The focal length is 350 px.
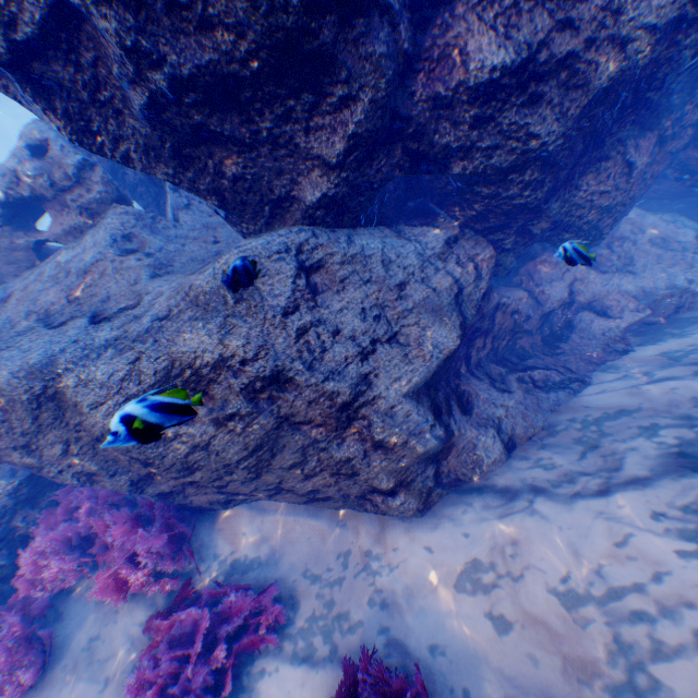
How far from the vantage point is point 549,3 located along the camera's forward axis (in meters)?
3.16

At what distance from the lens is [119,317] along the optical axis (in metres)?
3.93

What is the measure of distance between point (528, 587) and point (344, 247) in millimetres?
3962

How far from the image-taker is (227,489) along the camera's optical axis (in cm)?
481

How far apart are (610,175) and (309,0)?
15.8 ft

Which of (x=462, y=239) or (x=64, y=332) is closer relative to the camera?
(x=64, y=332)

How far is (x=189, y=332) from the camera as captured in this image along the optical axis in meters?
3.64

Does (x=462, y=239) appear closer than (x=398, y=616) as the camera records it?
No

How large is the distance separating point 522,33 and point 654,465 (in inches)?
174

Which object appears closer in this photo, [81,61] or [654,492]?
[81,61]

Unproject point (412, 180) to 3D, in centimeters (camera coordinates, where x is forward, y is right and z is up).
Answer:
(509, 93, 246)

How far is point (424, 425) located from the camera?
420 cm

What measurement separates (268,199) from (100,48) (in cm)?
169

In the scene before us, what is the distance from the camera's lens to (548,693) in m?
2.64

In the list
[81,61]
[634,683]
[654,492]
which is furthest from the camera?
[654,492]

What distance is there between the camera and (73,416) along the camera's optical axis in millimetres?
3826

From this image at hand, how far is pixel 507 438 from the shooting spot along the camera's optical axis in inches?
193

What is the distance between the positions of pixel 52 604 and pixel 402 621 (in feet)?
16.0

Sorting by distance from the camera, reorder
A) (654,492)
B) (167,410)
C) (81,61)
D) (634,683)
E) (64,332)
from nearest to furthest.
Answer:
(167,410)
(634,683)
(81,61)
(654,492)
(64,332)

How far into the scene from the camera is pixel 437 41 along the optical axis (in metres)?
3.36

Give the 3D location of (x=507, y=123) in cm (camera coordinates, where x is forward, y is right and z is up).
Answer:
(361, 164, 233)

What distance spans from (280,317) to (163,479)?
2.79m

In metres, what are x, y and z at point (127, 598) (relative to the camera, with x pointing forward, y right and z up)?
(4.67, -2.97, -3.34)
